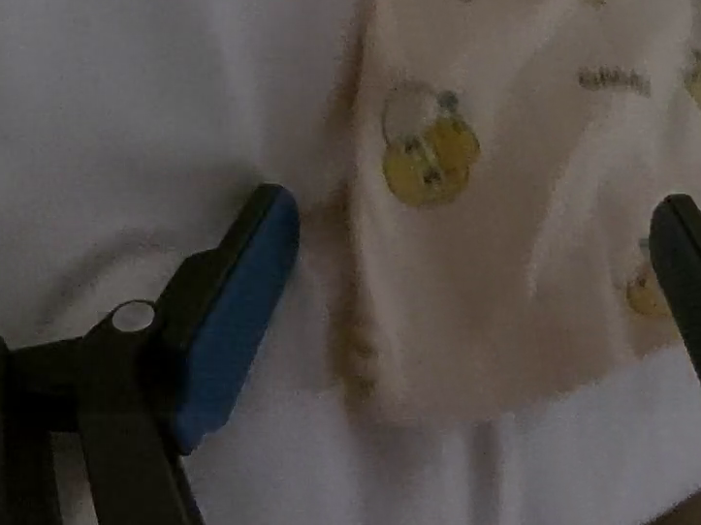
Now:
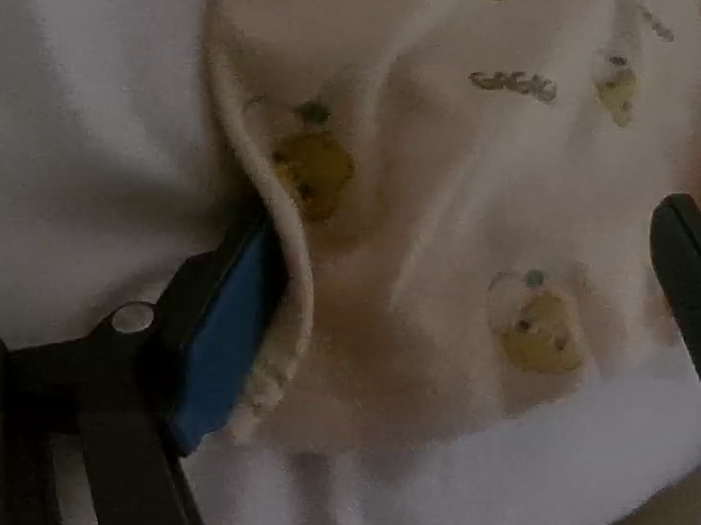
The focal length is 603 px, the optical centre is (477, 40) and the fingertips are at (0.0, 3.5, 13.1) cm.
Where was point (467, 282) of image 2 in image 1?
[590, 250]
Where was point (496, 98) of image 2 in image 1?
[601, 91]
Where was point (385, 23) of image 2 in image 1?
[506, 29]
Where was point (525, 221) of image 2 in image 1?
[634, 198]
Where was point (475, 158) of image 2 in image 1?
[587, 145]
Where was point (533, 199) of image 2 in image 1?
[638, 179]
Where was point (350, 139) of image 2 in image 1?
[478, 130]
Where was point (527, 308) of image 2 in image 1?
[642, 269]
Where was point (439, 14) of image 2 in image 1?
[550, 19]
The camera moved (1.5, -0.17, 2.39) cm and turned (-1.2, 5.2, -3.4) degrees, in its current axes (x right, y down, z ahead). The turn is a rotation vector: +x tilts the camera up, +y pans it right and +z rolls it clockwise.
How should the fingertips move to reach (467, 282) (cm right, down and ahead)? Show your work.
Match in image 1: (590, 250)
Lens distortion: too large to triangulate
Estimated depth ≈ 12.0 cm
Right of the camera ≈ -0.2 cm
Down from the camera ≈ 5.1 cm
From the fingertips = (right, down, depth) - fingertips = (-0.2, 5.1, 12.0) - (0.0, 3.5, 13.1) = (-0.2, 1.6, -1.1) cm
Between the fingers? maybe
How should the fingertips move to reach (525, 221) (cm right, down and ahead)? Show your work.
Match in image 1: (634, 198)
Lens distortion: too large to triangulate
Estimated depth ≈ 14.0 cm
Right of the camera ≈ 1.2 cm
Down from the camera ≈ 4.4 cm
From the fingertips = (right, down, depth) - fingertips = (1.2, 4.4, 14.0) - (0.0, 3.5, 13.1) = (1.2, 0.9, 0.9) cm
Between the fingers? maybe
